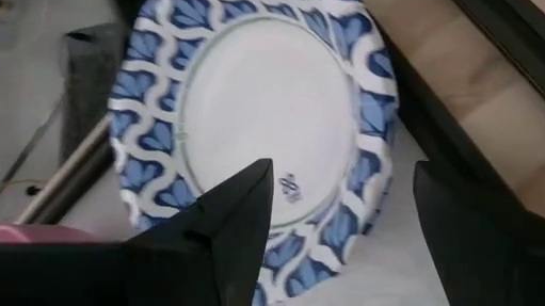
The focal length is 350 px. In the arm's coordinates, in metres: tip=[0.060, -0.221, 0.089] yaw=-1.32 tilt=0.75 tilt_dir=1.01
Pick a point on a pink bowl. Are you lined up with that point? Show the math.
Pink bowl: pixel (4, 232)
Spot straight below the gripper: (384, 178)
Offset right in the picture ≈ -0.272 m
Offset up in the picture ≈ -0.041 m
Picture right, in the arm's axes = (cos(yaw), sin(yaw)) = (cos(-1.32), sin(-1.32)) = (0.248, -0.969)
Picture up, in the arm's axes = (-sin(yaw), cos(yaw)) = (0.969, 0.248)
Move = offset right × picture right + offset up × picture up = -0.272 × (0.248, -0.969) + (-0.041) × (0.969, 0.248) = (-0.107, 0.253) m
New position = tip + move = (0.060, -0.221) + (-0.107, 0.253) = (-0.047, 0.032) m
Distance to move = √((-0.107)² + 0.253²) = 0.275 m
Lined up (within 0.02 m)? 0.275 ≥ 0.02, so no
